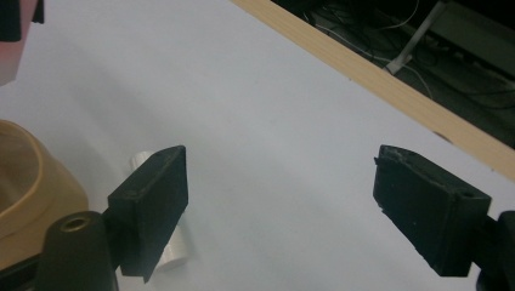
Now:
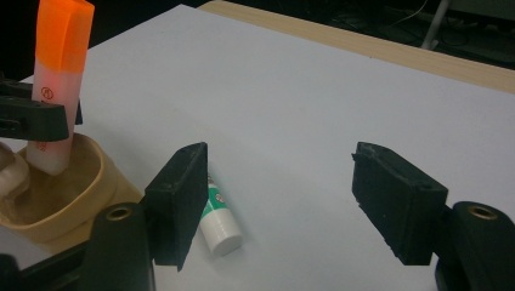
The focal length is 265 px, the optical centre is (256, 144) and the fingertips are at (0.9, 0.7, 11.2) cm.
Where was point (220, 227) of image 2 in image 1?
[168, 247]
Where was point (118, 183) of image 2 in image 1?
[59, 189]
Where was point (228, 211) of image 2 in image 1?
[179, 228]
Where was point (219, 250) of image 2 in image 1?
[162, 269]
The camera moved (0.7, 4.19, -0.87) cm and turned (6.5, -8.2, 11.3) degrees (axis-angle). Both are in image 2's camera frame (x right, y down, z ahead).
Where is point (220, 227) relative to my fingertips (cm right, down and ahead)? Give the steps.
In image 1: (168, 247)
Lens distortion: small
Without the rotation = (168, 247) rotated by (-6.5, 8.2, -11.3) degrees = (230, 291)
Disparity in y = 291 - 227 = 64 px
Pixels from centre = 291 - 144 = 147 px
Depth = (focal length * move down - pixels from centre * move ahead) / disparity = (265 * 4.19 - 147 * (-0.87)) / 64 = (1110.35 - (-127.89)) / 64 = 1238.24 / 64 = 19.3 cm
Right of the camera = (x - centre x) * depth / focal length = (220 - 256) * 19.3 / 265 = -2.6 cm
Down from the camera = (y - centre y) * depth / focal length = (227 - 144) * 19.3 / 265 = 6.0 cm
Offset = (right, down, depth) - fingertips = (-2.6, 6.0, 19.3) - (0.9, 0.7, 11.2) = (-3.5, 5.3, 8.1) cm
Would closing now pinch that exact spot? no
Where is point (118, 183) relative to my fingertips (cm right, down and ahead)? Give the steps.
In image 1: (59, 189)
Lens distortion: small
Without the rotation = (59, 189) rotated by (-6.5, 8.2, -11.3) degrees = (122, 248)
Disparity in y = 248 - 183 = 65 px
Pixels from centre = 248 - 144 = 104 px
Depth = (focal length * move down - pixels from centre * move ahead) / disparity = (265 * 4.19 - 104 * (-0.87)) / 65 = (1110.35 - (-90.48)) / 65 = 1200.83 / 65 = 18.5 cm
Right of the camera = (x - centre x) * depth / focal length = (118 - 256) * 18.5 / 265 = -9.6 cm
Down from the camera = (y - centre y) * depth / focal length = (183 - 144) * 18.5 / 265 = 2.7 cm
Offset = (right, down, depth) - fingertips = (-9.6, 2.7, 18.5) - (0.9, 0.7, 11.2) = (-10.5, 2.0, 7.3) cm
Would closing now pinch that exact spot? no
